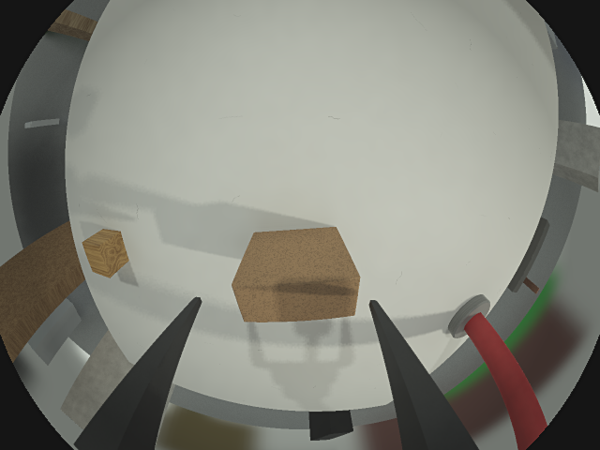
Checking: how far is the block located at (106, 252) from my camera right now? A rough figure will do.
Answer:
About 14 centimetres.
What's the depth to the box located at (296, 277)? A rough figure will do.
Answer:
About 10 centimetres.
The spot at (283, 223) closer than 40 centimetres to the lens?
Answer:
Yes.
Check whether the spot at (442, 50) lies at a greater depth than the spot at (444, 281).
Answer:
No.
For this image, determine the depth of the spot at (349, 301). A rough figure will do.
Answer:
About 11 centimetres.
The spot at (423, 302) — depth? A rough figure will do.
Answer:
About 21 centimetres.
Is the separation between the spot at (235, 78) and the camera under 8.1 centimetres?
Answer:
No.
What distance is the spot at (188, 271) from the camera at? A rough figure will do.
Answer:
About 18 centimetres.
